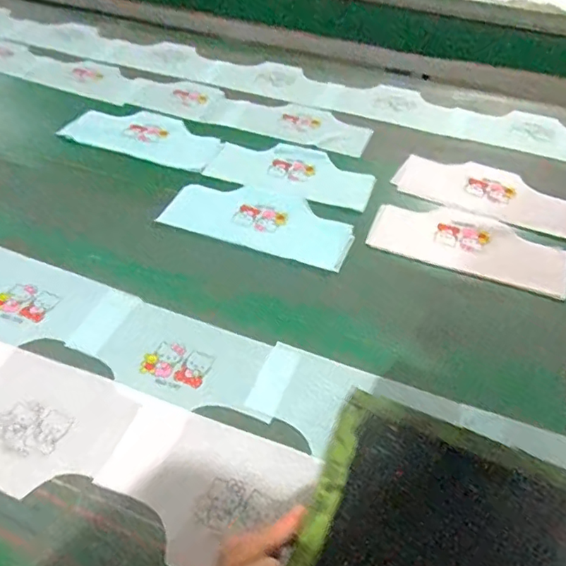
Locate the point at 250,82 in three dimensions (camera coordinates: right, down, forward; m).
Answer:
(-0.079, -0.482, 1.304)

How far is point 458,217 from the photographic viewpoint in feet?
2.925

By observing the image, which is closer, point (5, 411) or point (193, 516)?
point (193, 516)

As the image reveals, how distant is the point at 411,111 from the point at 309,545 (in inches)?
37.66

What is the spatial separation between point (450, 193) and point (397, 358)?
37.9 centimetres

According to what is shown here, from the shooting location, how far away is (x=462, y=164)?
0.994 m

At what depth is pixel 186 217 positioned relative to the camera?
2.902ft

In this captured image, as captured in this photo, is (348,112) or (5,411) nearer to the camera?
(5,411)

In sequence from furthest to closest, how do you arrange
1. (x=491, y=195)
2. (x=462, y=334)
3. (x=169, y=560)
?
1. (x=491, y=195)
2. (x=462, y=334)
3. (x=169, y=560)

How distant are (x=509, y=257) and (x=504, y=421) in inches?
11.76

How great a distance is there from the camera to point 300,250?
83.1 centimetres

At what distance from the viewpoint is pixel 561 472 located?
19.18 inches

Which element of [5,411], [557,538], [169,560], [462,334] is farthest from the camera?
[462,334]

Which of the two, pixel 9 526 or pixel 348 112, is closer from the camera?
pixel 9 526

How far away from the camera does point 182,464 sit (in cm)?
58.6

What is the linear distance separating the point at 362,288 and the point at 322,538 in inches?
15.38

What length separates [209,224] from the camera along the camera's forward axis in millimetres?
871

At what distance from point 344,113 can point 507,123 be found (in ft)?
1.090

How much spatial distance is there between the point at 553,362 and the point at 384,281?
0.243m

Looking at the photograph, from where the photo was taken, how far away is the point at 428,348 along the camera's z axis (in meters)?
0.702

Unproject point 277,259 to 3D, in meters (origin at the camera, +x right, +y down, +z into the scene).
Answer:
(-0.008, -0.036, 0.820)

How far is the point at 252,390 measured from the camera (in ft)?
2.133

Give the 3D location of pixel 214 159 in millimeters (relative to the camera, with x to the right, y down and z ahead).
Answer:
(-128, -231, 1016)
